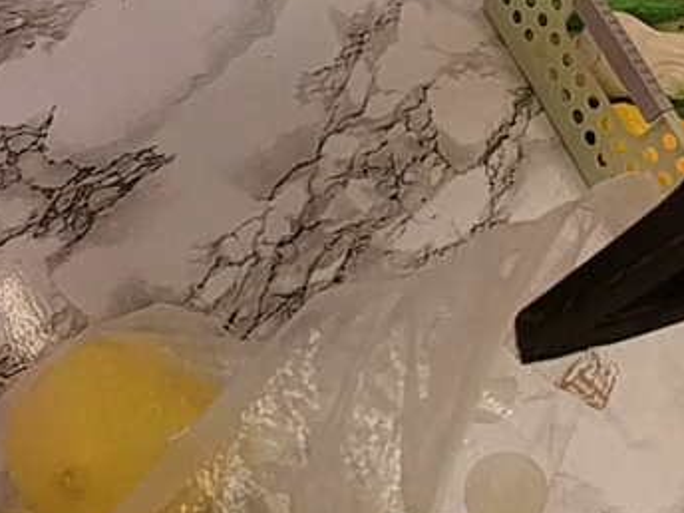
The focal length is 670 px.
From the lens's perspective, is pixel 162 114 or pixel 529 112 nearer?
pixel 162 114

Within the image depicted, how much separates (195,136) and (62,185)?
0.065m

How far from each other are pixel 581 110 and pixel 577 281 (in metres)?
0.285

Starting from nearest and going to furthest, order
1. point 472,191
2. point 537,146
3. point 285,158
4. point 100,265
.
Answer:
point 100,265, point 285,158, point 472,191, point 537,146

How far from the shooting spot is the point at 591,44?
0.338 m

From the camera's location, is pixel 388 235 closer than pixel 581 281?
No

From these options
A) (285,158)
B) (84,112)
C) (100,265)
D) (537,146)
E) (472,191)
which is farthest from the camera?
(537,146)

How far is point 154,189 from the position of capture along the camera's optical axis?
27.6cm

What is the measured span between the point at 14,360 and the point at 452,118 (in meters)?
0.249

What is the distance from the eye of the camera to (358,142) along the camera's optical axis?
324 mm

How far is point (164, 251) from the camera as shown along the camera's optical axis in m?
0.267

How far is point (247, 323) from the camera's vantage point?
268 mm

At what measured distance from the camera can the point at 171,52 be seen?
11.99 inches

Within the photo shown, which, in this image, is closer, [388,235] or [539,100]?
[388,235]

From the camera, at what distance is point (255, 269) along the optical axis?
0.279 m

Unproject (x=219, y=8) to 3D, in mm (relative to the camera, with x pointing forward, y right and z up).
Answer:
(326, -65, 126)

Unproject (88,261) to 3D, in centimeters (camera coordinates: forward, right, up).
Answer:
(25.3, -10.0, -0.3)

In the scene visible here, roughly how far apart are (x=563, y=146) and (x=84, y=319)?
0.282m

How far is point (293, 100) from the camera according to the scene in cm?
32.0

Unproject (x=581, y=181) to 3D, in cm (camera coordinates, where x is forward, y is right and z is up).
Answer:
(37.3, 14.0, 4.3)

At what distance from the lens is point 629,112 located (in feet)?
1.145

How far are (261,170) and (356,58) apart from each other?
0.303ft

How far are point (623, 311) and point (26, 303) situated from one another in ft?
0.695
